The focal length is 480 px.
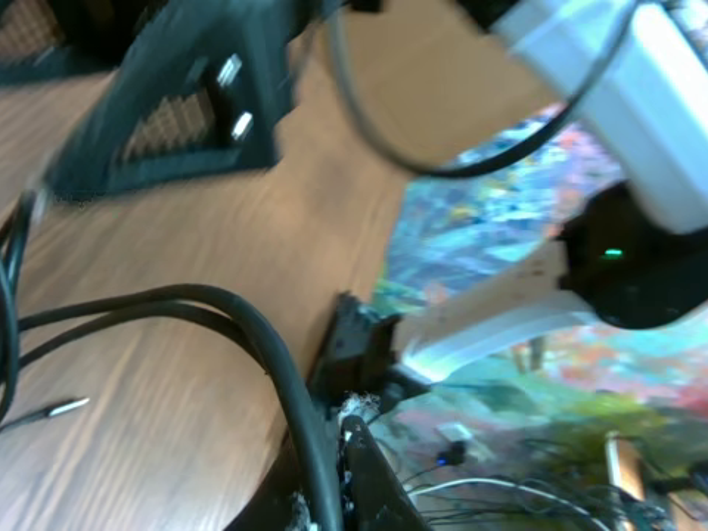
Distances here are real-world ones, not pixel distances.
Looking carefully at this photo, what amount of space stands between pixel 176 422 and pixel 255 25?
1.381 ft

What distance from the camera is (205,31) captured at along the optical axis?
135 millimetres

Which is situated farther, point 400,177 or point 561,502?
point 561,502

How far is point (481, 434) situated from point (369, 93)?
1.239 metres

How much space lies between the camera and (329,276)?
710 mm

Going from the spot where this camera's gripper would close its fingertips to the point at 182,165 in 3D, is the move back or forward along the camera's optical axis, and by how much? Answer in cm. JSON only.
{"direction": "forward", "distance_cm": 6.6}

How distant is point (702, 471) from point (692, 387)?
0.229 meters

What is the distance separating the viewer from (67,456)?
38.7 centimetres

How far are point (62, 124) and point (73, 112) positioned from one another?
0.021 m

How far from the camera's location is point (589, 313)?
340mm

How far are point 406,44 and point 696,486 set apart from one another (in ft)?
4.424

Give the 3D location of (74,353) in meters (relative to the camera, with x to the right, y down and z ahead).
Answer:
(-0.250, 0.079, 0.418)

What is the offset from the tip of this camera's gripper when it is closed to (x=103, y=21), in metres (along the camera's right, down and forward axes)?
(-0.109, -0.144, 0.116)

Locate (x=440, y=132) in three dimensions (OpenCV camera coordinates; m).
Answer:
(0.167, -0.260, 0.938)

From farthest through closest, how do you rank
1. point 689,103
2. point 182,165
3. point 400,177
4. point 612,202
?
point 400,177 → point 612,202 → point 689,103 → point 182,165

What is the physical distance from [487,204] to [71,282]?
2.713 feet

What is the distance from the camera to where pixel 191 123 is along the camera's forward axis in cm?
15.9

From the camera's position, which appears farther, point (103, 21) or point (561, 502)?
point (561, 502)

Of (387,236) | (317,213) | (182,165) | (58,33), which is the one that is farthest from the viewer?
(387,236)

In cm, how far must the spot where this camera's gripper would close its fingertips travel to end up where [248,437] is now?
46.2

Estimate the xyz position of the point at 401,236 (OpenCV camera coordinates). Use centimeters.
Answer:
(11.4, -6.9, 116.0)

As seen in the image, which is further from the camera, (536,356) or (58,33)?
(536,356)

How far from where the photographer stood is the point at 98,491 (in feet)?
1.295

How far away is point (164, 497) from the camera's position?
43.2 centimetres

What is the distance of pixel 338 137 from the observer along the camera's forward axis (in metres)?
0.858

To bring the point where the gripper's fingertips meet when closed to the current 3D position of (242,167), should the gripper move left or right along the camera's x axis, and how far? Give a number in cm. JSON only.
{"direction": "left", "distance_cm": 3.7}

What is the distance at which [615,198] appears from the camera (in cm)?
34.0
